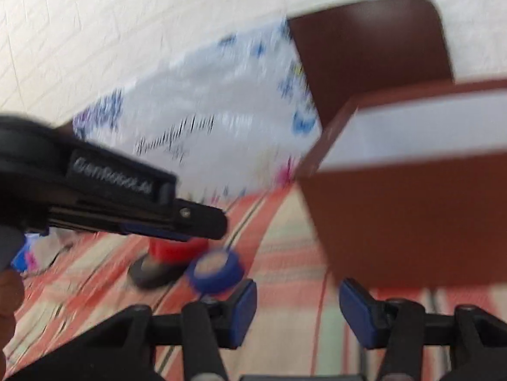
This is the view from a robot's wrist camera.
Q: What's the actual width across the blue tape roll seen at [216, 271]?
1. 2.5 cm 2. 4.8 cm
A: 2
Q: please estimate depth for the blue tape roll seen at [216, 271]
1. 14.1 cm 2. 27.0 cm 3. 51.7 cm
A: 2
